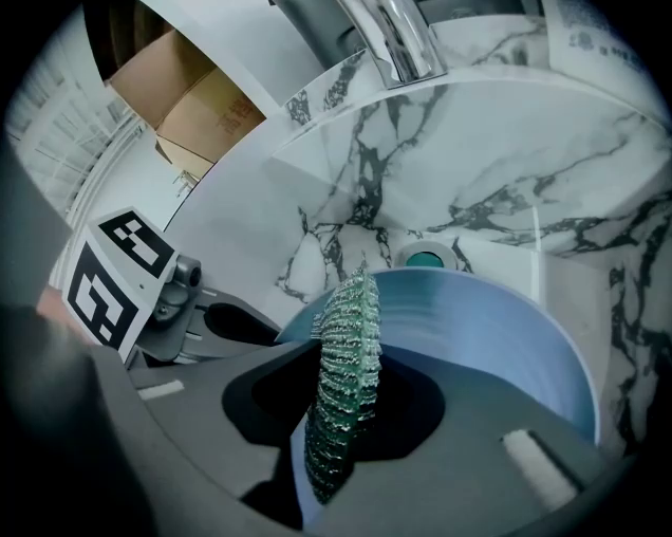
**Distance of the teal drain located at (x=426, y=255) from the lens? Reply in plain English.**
The distance from the camera to the teal drain located at (x=426, y=255) is 5.7 inches.

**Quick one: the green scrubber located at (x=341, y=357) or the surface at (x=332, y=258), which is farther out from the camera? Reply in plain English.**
As for the surface at (x=332, y=258) and the green scrubber located at (x=341, y=357), the farther away is the surface at (x=332, y=258).

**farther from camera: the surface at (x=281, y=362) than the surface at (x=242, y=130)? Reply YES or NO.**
NO

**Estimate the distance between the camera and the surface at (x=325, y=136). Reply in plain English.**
Seen from the camera, the surface at (x=325, y=136) lies at a depth of 4.2 inches.

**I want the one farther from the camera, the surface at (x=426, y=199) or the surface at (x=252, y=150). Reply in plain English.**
Depth comparison of the surface at (x=426, y=199) and the surface at (x=252, y=150): the farther is the surface at (x=252, y=150).

